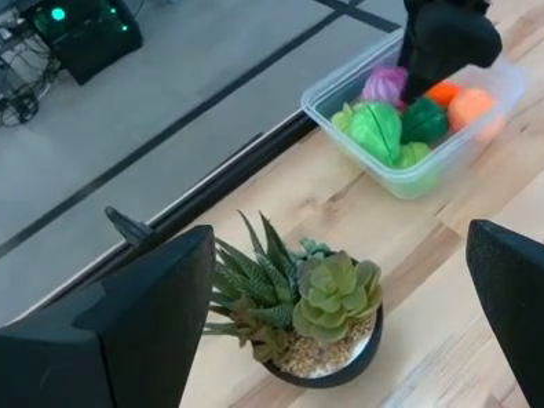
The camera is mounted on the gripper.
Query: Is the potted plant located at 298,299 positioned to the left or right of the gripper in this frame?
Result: left
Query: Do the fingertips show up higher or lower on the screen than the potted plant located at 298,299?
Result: Higher.
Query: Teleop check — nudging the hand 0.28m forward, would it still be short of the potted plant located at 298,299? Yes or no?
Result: No.
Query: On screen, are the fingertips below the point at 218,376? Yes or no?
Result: No.
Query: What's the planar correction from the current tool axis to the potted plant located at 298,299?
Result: Left 0.010m; down 0.147m.
